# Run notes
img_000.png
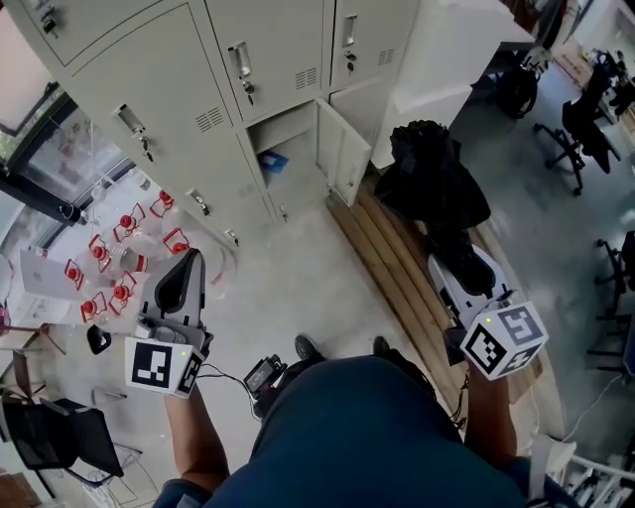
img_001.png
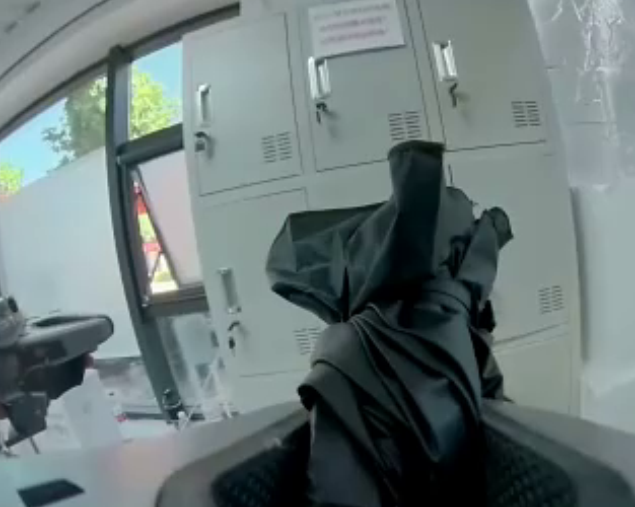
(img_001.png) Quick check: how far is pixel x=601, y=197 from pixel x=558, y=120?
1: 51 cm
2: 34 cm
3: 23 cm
3
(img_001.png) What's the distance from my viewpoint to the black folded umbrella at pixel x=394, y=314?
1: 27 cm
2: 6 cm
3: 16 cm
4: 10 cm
4
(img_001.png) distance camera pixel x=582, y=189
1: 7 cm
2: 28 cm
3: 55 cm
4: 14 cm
3
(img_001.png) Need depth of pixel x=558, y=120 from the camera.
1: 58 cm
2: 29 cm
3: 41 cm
1
